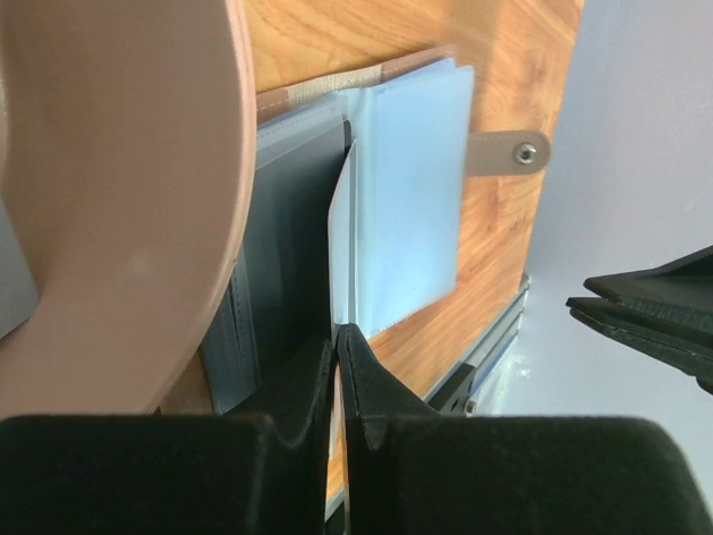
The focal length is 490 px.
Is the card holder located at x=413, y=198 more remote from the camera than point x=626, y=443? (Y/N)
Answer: Y
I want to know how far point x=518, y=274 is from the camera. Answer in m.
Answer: Roughly 0.486 m
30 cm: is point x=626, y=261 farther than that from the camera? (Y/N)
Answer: Y
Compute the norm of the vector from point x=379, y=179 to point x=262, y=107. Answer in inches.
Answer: Roughly 2.4 in
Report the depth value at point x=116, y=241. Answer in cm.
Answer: Roughly 7.4 cm
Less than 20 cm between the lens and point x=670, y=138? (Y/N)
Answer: N
